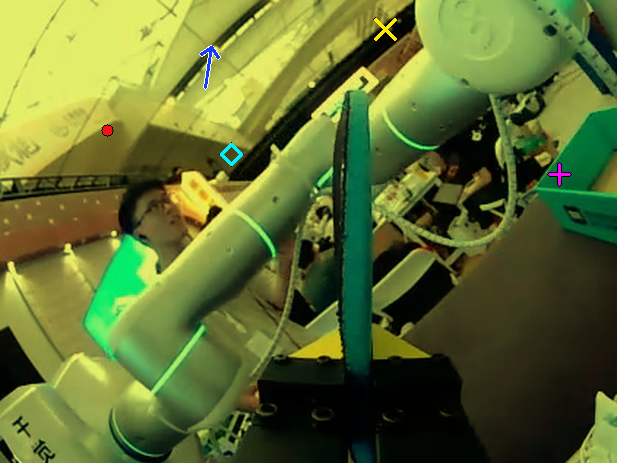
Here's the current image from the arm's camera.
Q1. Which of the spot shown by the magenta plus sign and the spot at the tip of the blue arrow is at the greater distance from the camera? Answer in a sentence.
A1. Comparing the spot shown by the magenta plus sign with the spot at the tip of the blue arrow, the object at greater depth is the spot at the tip of the blue arrow.

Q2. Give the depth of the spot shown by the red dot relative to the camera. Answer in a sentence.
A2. The spot shown by the red dot has a depth from the camera of 4.23 m.

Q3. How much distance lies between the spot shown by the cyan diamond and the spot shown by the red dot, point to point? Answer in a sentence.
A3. The estimated distance from the spot shown by the red dot to the spot shown by the cyan diamond is 3.65 m.

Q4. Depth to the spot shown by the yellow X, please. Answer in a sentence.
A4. The spot shown by the yellow X lies at roughly 6.38 m from the camera.

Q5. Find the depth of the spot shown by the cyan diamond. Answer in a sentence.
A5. The z-distance from the camera to the spot shown by the cyan diamond is 7.53 m.

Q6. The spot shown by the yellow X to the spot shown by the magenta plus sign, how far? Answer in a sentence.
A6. The distance separating the spot shown by the yellow X and the spot shown by the magenta plus sign is roughly 7.75 m.

